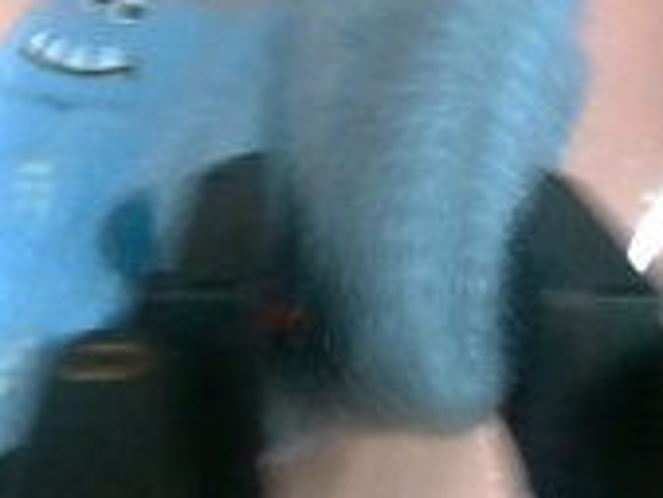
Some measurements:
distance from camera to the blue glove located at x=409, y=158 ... 0.09m.
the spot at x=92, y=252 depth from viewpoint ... 0.12m.
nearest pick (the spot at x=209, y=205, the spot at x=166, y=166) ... The spot at x=209, y=205.
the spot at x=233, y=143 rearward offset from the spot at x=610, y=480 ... 0.03m.
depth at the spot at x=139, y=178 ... 0.12m.
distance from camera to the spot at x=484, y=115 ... 0.09m.
